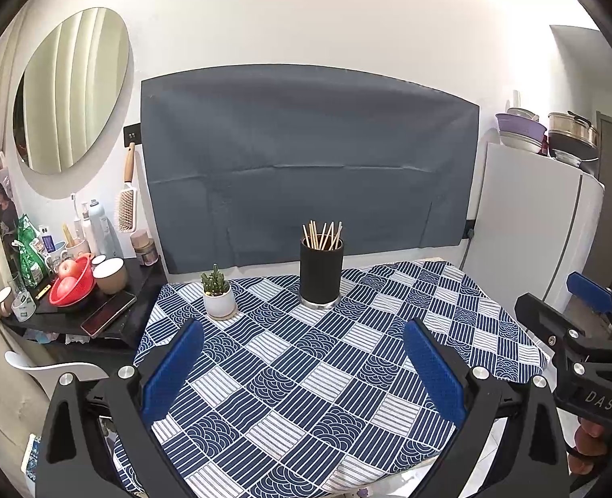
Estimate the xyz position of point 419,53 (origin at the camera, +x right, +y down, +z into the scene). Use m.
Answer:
(0.386, -0.658, 0.573)

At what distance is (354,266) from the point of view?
87.3 cm

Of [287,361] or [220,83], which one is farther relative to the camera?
[220,83]

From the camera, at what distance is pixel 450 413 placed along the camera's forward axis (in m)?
0.061

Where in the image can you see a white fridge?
(524, 230)

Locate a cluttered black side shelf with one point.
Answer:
(85,310)

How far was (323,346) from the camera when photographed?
0.505m

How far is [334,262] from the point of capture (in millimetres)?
576

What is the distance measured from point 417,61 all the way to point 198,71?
26.94 inches

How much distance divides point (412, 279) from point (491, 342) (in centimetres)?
33.2

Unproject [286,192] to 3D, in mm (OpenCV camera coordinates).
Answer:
(-57, -164, 707)

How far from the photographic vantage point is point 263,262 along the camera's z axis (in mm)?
794

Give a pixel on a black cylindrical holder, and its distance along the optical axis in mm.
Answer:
(321, 272), 579 mm

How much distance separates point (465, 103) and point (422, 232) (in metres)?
0.553

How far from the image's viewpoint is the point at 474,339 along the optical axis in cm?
48.8

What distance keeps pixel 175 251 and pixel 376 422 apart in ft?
2.356

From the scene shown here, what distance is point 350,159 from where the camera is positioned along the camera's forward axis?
2.298ft

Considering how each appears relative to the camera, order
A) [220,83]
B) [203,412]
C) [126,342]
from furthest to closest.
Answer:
[220,83] → [126,342] → [203,412]

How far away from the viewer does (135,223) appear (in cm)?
53.9

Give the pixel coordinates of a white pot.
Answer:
(219, 295)

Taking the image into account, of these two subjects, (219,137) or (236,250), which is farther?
(236,250)
